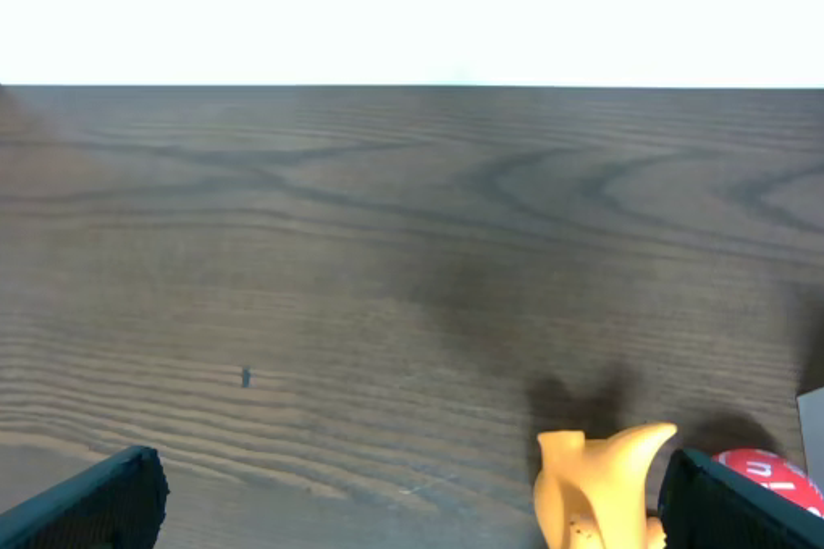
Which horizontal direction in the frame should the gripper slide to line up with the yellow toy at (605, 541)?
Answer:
right
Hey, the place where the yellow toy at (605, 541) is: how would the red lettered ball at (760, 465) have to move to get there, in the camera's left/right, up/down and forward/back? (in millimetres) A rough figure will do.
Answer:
86 millimetres left, 33 millimetres down and 13 millimetres back
